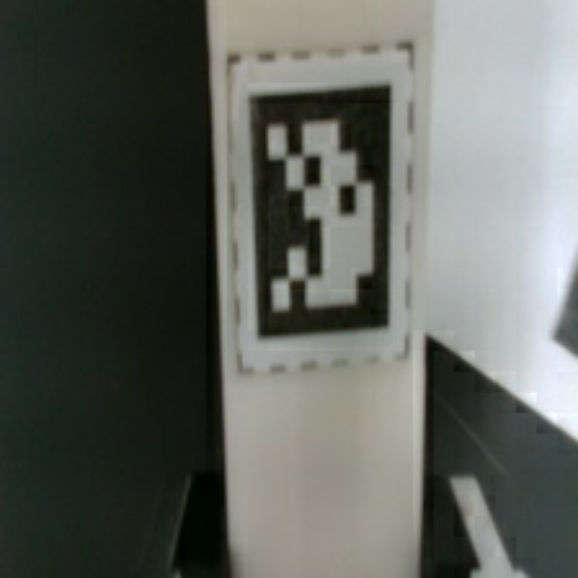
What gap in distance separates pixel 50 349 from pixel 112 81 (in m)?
0.040

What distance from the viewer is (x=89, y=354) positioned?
0.326ft

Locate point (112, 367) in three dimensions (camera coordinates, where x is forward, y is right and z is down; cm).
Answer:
(10.0, -4.4, 1.1)

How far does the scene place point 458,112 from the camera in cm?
9.7

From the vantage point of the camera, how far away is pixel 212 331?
0.330 ft

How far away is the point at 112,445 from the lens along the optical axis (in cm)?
10.2

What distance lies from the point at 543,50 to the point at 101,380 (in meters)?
0.115

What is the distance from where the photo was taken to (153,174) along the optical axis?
0.095m

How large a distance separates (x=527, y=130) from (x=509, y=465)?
0.049m

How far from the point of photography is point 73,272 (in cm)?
9.7

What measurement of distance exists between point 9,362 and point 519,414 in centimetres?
12.8

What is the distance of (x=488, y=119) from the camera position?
97 millimetres

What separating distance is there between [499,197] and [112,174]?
0.092m

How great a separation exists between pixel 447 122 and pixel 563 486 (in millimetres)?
65

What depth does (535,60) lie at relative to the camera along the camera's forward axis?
9.6cm

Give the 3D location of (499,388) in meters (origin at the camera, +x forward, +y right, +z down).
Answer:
(0.106, 0.053, 0.015)

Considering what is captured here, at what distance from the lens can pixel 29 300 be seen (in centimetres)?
9.7

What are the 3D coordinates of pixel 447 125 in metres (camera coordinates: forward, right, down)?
(0.097, 0.037, -0.021)
